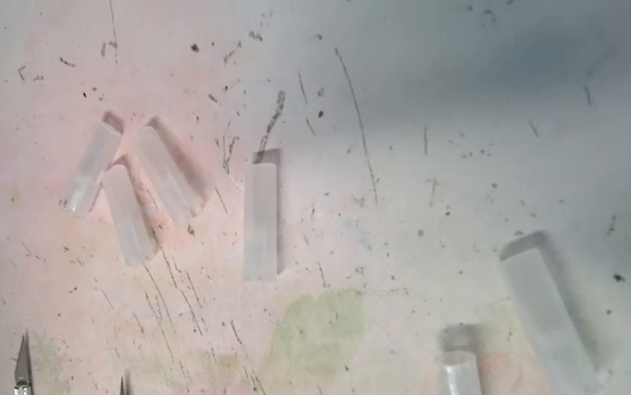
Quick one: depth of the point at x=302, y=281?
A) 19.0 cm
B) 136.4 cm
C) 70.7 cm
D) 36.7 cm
A)
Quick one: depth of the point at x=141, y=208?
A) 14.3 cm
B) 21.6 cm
B)
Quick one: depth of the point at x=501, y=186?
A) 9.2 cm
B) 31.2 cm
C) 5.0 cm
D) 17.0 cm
D)
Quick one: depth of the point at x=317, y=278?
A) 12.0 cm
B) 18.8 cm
B)
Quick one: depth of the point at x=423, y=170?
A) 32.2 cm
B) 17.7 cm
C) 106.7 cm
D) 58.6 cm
B)
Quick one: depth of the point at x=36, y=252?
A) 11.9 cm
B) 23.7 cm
B)
